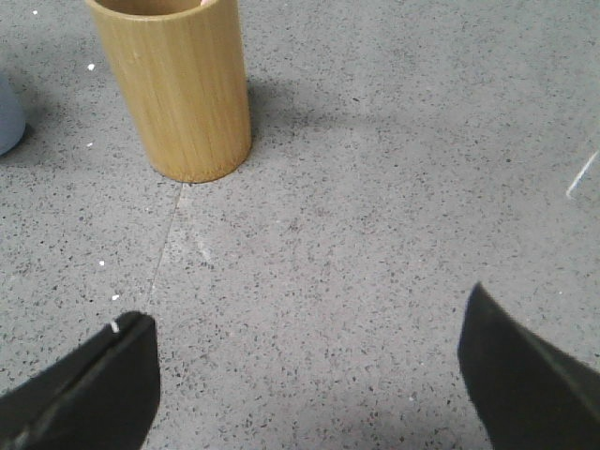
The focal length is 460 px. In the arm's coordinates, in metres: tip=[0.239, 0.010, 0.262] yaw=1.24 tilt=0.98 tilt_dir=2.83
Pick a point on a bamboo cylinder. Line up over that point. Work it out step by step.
Bamboo cylinder: pixel (173, 52)
Spot straight below the gripper: (317, 447)
Gap right in the image ≈ -0.068 m
Gap up in the image ≈ 0.170 m
Image right, in the arm's axes = (cos(yaw), sin(yaw)) = (cos(1.24), sin(1.24)) = (0.325, 0.946)
Image up, in the arm's axes = (-sin(yaw), cos(yaw)) = (-0.946, 0.325)
Move = gap right × image right + gap up × image up = -0.068 × (0.325, 0.946) + 0.170 × (-0.946, 0.325) = (-0.183, -0.009) m
Target = tip + move = (0.239, 0.010) + (-0.183, -0.009) = (0.056, 0.001) m
Distance to move = √((-0.183)² + (-0.009)²) = 0.183 m
Lined up to begin with (within 0.02 m)? 0.183 ≥ 0.02, so no
